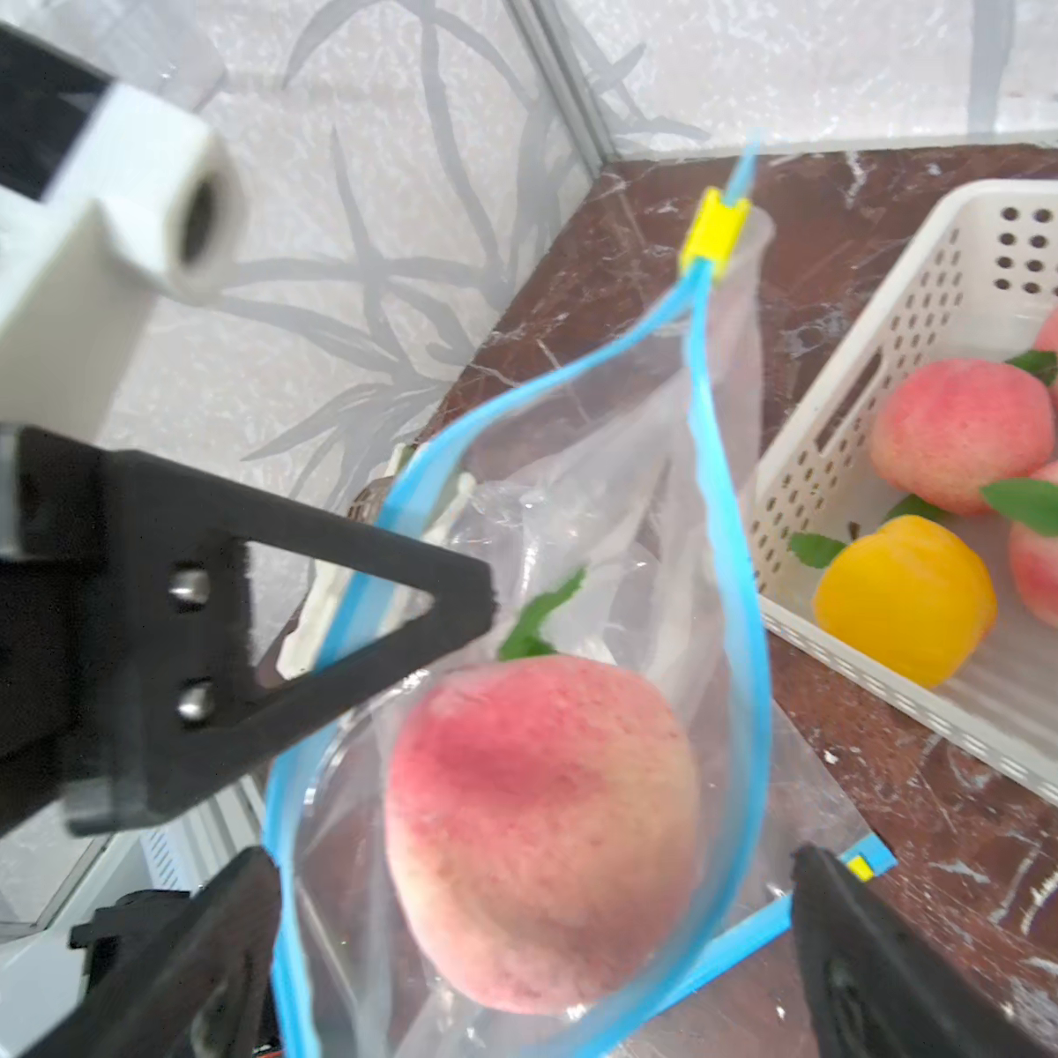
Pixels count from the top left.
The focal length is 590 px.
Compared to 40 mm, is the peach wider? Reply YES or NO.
YES
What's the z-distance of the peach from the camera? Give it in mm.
120
